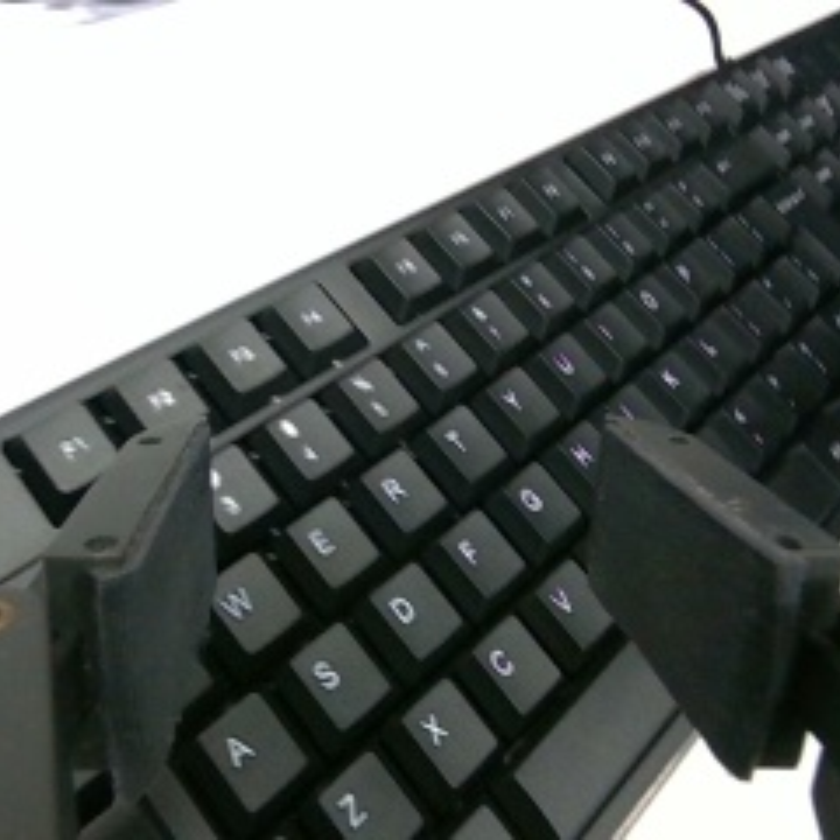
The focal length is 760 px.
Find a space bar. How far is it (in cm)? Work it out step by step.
Location: (575, 764)
Edge pixels: (557, 726), (621, 781)
Span in pixels = sqrt((621 - 557)**2 + (781 - 726)**2) = 84 px
Real span ~ 1.5 cm
Distance from the camera = focal length * real span / span in pixels = 760 * 1.5 / 84 = 13.6 cm
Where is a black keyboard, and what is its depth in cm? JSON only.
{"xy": [649, 281], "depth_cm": 20.0}
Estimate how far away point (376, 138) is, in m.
0.233
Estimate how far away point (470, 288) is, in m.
0.185
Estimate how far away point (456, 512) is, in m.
0.154
